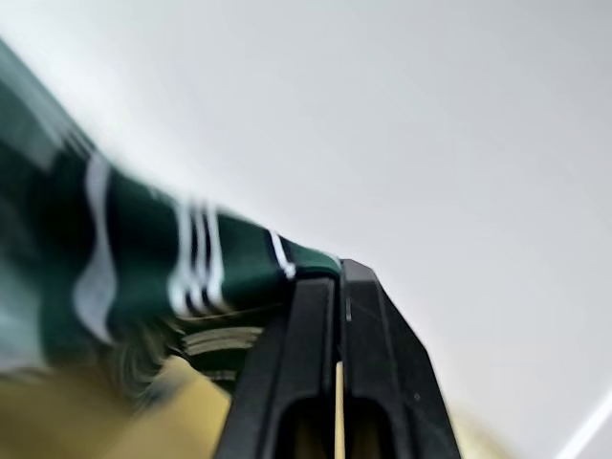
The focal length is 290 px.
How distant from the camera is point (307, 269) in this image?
0.077m

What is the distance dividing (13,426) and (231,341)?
11.6 centimetres

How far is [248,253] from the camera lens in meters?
0.078

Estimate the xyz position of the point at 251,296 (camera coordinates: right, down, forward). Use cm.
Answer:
(-1.5, 1.4, 7.6)

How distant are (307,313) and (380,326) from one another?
0.055 feet

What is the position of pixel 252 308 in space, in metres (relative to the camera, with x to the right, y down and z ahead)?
(-0.016, 0.017, 0.079)

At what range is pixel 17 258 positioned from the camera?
104 millimetres

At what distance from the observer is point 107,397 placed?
136 millimetres

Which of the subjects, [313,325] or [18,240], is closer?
[313,325]

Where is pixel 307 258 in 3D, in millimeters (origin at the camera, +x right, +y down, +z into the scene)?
(-1, 4, 80)

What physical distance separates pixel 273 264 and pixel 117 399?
0.405 feet

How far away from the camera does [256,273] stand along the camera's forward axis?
0.073 m

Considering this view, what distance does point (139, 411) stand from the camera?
0.453ft

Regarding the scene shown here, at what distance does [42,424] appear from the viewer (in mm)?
123

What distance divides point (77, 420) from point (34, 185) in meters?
0.107

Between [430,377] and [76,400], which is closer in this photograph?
[430,377]

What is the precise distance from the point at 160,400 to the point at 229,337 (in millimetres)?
78

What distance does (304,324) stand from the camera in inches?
2.57

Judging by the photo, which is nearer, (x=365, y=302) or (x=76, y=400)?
(x=365, y=302)

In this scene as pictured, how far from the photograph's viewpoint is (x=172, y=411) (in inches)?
5.17
